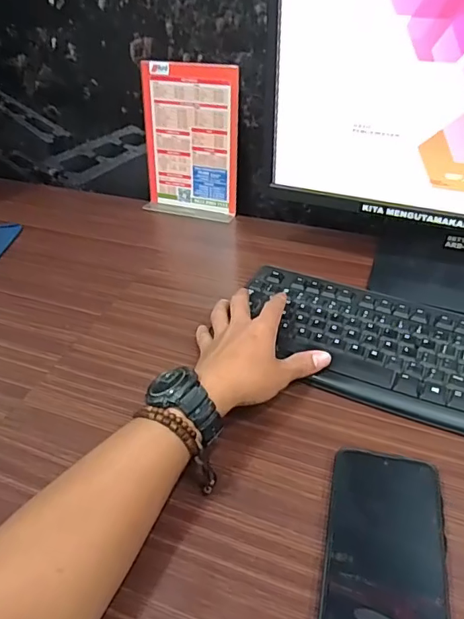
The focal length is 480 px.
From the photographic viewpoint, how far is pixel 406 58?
480 mm

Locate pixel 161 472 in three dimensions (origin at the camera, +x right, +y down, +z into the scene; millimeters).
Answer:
(-49, 113, 334)

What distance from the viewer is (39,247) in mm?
688

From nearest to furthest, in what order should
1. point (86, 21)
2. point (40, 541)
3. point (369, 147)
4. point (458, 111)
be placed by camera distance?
point (40, 541)
point (458, 111)
point (369, 147)
point (86, 21)

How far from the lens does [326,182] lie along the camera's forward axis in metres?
0.587

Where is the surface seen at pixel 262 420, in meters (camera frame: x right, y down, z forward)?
(0.028, 0.102, 0.440)

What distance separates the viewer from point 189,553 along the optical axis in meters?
0.347

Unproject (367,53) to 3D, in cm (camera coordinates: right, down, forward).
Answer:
(14.0, -26.3, 49.3)

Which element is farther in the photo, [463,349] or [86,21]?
[86,21]

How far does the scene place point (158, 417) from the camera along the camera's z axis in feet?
1.157

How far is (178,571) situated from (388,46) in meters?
0.510

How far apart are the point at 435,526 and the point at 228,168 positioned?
55.1 centimetres

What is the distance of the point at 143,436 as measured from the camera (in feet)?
1.110

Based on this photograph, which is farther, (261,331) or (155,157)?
(155,157)

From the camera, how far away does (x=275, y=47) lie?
0.525 meters

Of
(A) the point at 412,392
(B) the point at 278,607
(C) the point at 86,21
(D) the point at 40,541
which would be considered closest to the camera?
(D) the point at 40,541

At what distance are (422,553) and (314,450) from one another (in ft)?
0.383

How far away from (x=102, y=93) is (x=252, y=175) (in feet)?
0.883

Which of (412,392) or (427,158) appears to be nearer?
(412,392)

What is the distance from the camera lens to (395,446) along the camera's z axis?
0.410 m

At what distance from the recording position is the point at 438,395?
0.433 meters

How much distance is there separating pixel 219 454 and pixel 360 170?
363mm

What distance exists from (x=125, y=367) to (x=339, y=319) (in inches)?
9.29
